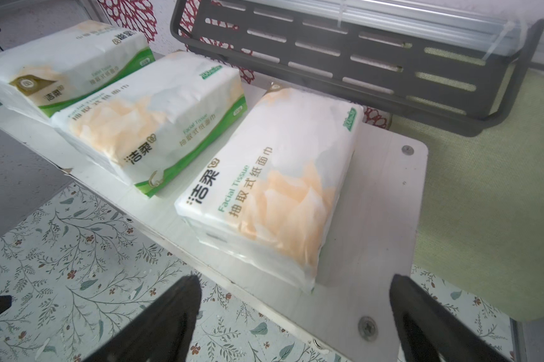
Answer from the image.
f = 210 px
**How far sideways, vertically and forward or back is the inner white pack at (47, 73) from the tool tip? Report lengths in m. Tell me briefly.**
Approximately 0.241 m left, 0.074 m up and 0.157 m forward.

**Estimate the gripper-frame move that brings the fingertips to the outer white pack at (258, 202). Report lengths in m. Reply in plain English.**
0.021 m left, 0.019 m up and 0.036 m forward to reach the outer white pack at (258, 202).

